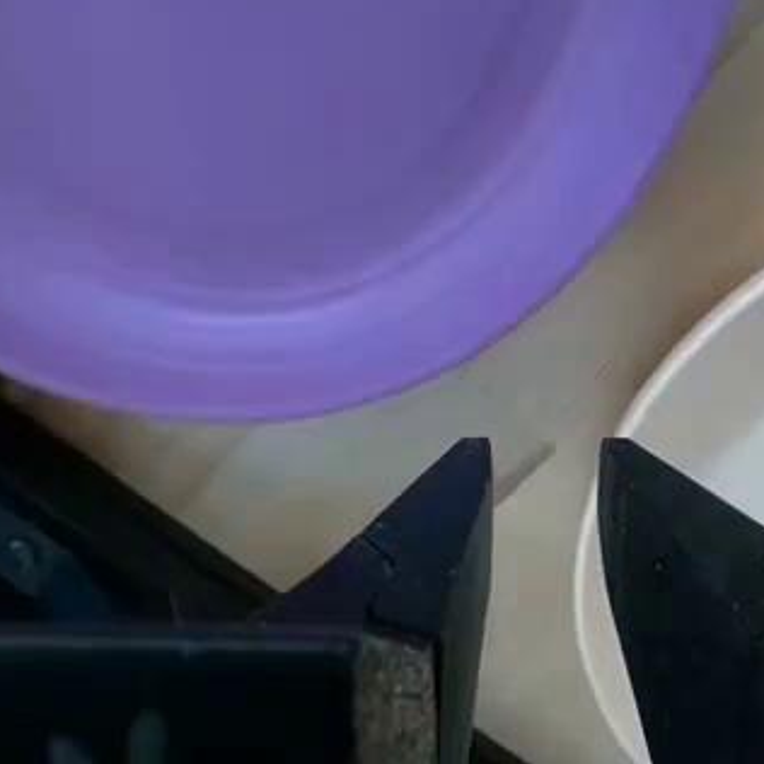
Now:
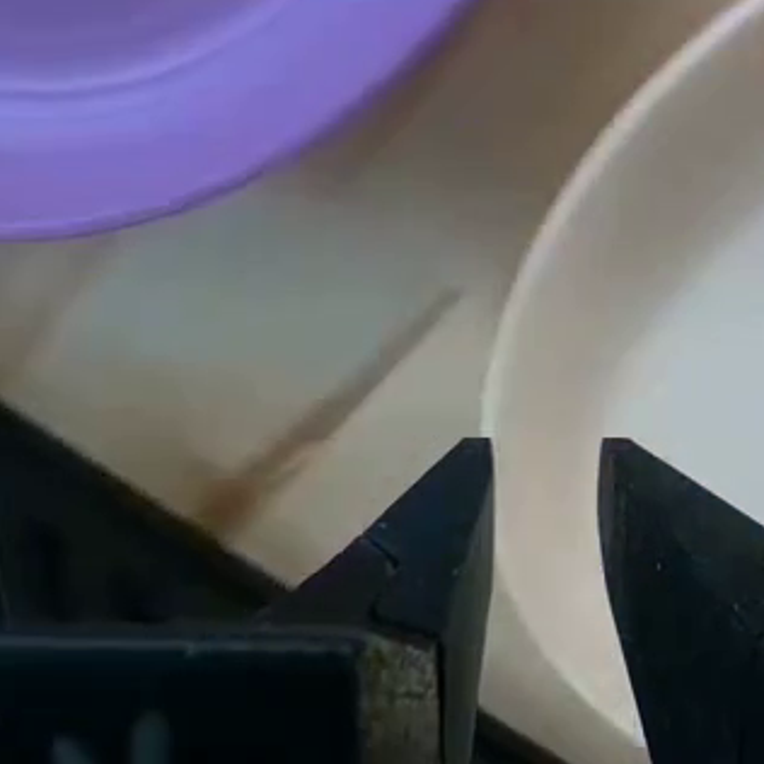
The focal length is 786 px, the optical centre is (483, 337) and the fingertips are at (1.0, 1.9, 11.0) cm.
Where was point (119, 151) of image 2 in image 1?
[310, 355]
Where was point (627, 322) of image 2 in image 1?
[704, 460]
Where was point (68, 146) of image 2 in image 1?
[268, 350]
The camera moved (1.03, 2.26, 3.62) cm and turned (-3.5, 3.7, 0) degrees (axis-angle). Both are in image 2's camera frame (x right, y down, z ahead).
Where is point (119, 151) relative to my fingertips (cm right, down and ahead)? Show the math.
Match in image 1: (310, 355)
Lens distortion: small
Without the rotation = (310, 355) rotated by (3.5, -3.7, 0) degrees = (256, 307)
Shift in y = 307 - 151 = 156 px
Pixels from centre = 307 - 337 = -30 px
Depth = (focal length × move down - pixels from centre × move ahead) / shift = (786 × 2.26 - (-30) × 3.62) / 156 = (1776.36 - (-108.6)) / 156 = 1884.96 / 156 = 12.1 cm
Right of the camera = (x - centre x) × depth / focal length = (119 - 483) × 12.1 / 786 = -5.6 cm
Down from the camera = (y - centre y) × depth / focal length = (151 - 337) × 12.1 / 786 = -2.9 cm
From the fingertips = (right, down, depth) - fingertips = (-5.6, -2.9, 12.1) - (1.0, 1.9, 11.0) = (-6.6, -4.8, 1.1) cm
If I closed now, would that point be between the fingertips? no
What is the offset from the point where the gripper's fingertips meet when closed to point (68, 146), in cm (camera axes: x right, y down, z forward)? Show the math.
Match in image 1: (268, 350)
Lens distortion: small
Without the rotation = (268, 350) rotated by (3.5, -3.7, 0) degrees = (212, 302)
Shift in y = 302 - 146 = 156 px
Pixels from centre = 302 - 337 = -35 px
Depth = (focal length × move down - pixels from centre × move ahead) / shift = (786 × 2.26 - (-35) × 3.62) / 156 = (1776.36 - (-126.7)) / 156 = 1903.06 / 156 = 12.2 cm
Right of the camera = (x - centre x) × depth / focal length = (68 - 483) × 12.2 / 786 = -6.4 cm
Down from the camera = (y - centre y) × depth / focal length = (146 - 337) × 12.2 / 786 = -3.0 cm
From the fingertips = (right, down, depth) - fingertips = (-6.4, -3.0, 12.2) - (1.0, 1.9, 11.0) = (-7.4, -4.9, 1.2) cm
If I closed now, would that point be between the fingertips? no
